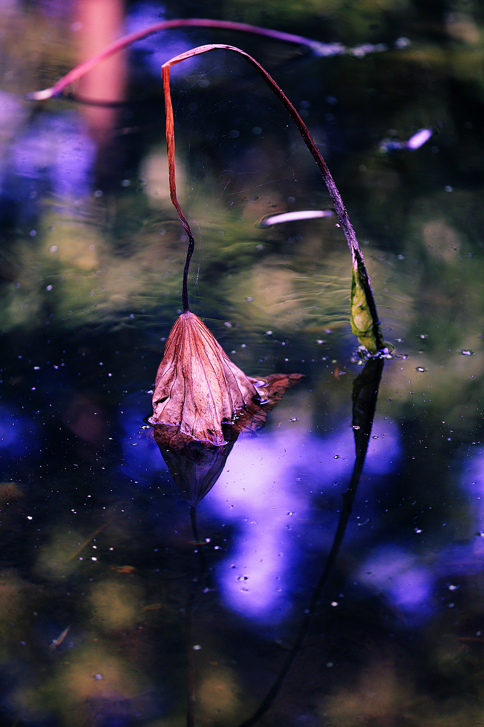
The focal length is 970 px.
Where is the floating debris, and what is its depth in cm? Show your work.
Location: (294, 217)
Opposite edges: (257, 223), (331, 211)
Apparent span = √((331 - 257)² + (223 - 211)²) = 75 px
Actual span ≈ 7.2 cm
Distance = focal length × actual span / apparent span = 970 × 7.2 / 75 = 93.1 cm
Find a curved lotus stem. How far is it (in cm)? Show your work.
Location: (181, 24)
Opposite edges: (26, 94), (340, 43)
Apparent span = √((340 - 26)² + (94 - 43)²) = 318 px
Actual span ≈ 38.7 cm
Distance = focal length × actual span / apparent span = 970 × 38.7 / 318 = 118.0 cm
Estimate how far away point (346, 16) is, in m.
1.292
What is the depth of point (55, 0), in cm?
131.0
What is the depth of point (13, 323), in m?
0.802
